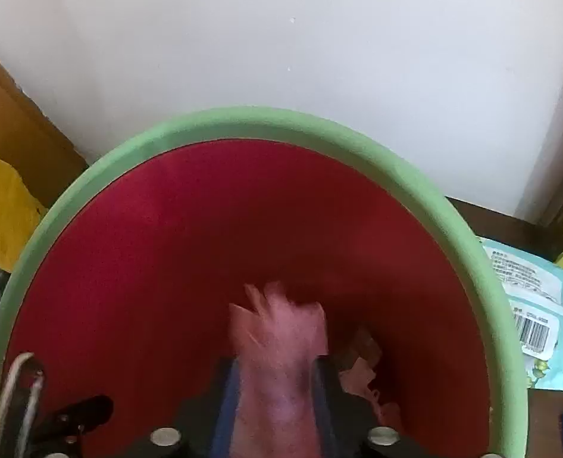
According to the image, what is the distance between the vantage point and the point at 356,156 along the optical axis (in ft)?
0.44

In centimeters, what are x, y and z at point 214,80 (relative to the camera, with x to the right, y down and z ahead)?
(-7.9, -17.9, 40.9)

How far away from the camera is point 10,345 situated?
5.78 inches

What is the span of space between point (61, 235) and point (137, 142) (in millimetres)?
63

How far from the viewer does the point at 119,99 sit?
0.51 m

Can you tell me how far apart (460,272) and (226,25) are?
332mm

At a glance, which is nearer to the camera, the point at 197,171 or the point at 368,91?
the point at 197,171

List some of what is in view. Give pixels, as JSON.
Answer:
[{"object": "pink paper", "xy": [280, 391]}]

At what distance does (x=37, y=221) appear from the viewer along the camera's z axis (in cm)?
51.4

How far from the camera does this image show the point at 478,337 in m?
0.10

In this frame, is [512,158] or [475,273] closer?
[475,273]

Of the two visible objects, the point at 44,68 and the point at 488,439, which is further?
the point at 44,68

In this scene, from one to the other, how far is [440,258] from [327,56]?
267 mm

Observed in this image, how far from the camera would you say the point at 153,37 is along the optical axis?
375mm

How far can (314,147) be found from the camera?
144mm

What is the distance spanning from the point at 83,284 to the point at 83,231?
0.114ft

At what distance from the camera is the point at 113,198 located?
0.578 feet

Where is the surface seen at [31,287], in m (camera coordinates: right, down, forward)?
(-0.132, 0.027, 0.160)
